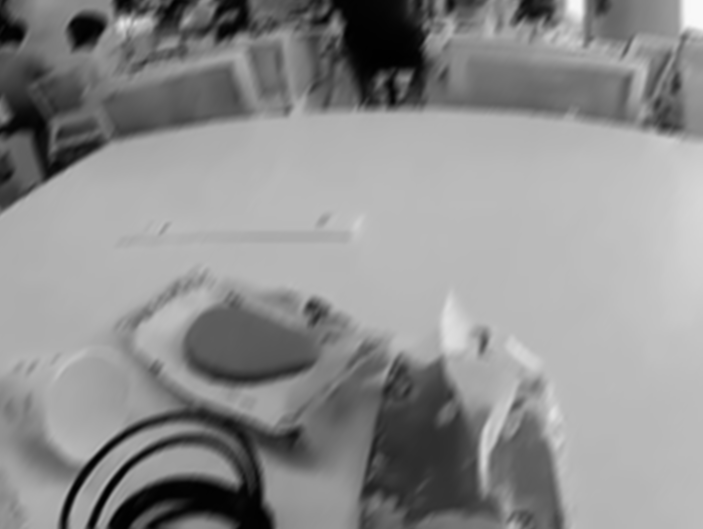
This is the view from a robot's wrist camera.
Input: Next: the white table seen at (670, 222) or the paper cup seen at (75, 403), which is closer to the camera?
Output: the paper cup
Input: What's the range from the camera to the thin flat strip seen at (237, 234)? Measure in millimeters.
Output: 572mm
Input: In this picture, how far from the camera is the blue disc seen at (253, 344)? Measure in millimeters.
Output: 363mm
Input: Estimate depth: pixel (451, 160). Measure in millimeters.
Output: 732mm
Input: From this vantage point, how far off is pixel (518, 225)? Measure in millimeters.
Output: 537mm
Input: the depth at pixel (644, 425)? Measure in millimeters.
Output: 286mm
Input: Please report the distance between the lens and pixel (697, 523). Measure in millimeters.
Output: 218mm
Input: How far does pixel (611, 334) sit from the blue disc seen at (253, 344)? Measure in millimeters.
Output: 283mm
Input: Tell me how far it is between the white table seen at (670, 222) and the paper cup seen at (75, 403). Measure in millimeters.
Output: 654mm
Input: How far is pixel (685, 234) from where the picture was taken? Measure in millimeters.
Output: 518mm
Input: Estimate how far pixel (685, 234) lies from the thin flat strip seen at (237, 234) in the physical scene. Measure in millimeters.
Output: 536mm
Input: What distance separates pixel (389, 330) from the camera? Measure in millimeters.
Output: 392mm
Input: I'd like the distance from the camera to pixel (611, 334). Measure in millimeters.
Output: 368mm
